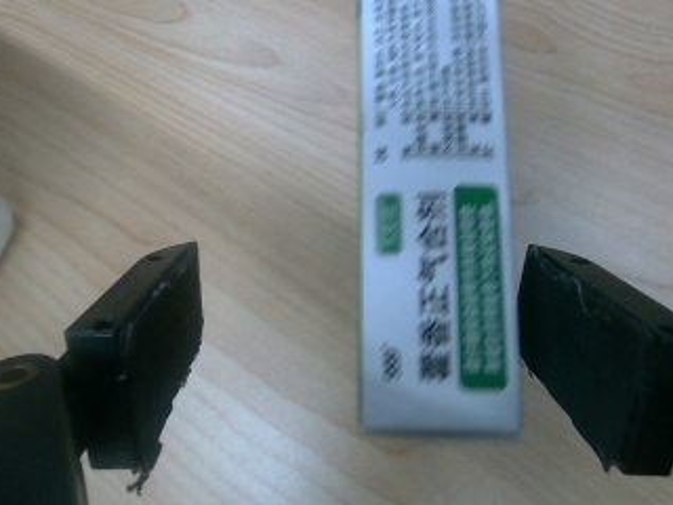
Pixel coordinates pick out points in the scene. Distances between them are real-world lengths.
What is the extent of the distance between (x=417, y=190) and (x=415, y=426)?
0.042 meters

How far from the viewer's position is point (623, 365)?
0.235 feet

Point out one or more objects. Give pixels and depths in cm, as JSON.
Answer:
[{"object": "green-and-white box", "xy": [436, 211], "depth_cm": 8.4}]

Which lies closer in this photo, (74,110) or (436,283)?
(436,283)

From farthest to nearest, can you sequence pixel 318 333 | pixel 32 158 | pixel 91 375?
1. pixel 32 158
2. pixel 318 333
3. pixel 91 375

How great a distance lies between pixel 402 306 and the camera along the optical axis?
0.271 ft

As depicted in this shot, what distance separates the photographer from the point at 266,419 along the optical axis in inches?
6.77

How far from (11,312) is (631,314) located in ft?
0.712

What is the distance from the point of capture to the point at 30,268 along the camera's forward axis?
7.44 inches

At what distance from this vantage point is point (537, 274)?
0.093 metres

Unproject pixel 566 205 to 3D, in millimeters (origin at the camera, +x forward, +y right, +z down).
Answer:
(175, 86, -18)

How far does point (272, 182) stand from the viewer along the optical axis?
7.33 inches

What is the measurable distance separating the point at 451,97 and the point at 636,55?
0.464ft

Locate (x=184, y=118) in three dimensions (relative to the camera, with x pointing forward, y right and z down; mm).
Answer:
(194, -66, -58)

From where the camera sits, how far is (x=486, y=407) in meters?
0.079

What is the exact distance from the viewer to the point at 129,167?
19.2 cm

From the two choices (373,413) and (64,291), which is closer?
(373,413)

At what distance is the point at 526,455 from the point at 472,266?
4.51 inches
